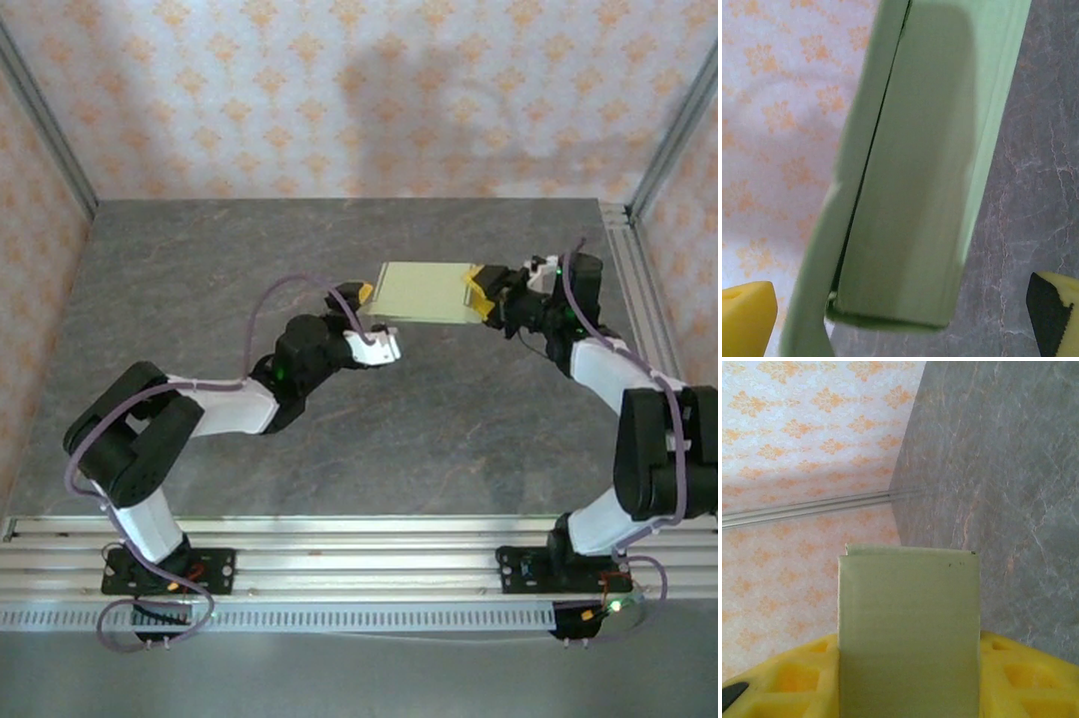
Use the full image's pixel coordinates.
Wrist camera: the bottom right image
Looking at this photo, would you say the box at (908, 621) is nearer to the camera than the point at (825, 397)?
yes
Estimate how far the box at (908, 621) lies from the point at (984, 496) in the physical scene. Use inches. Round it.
12in
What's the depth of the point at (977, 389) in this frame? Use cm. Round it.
33cm
